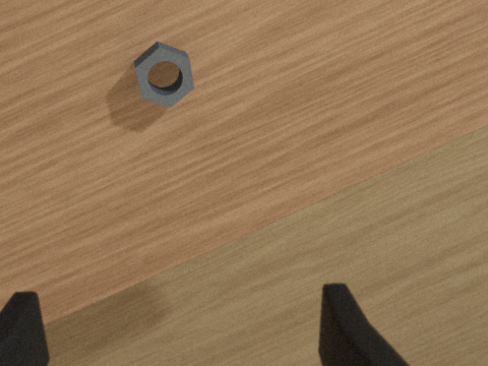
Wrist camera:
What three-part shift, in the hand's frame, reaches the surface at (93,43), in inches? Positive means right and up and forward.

(-2.9, +1.3, +10.7)

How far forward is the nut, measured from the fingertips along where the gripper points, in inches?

10.6

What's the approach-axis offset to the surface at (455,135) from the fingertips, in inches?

12.9

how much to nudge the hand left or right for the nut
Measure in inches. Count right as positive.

-0.8

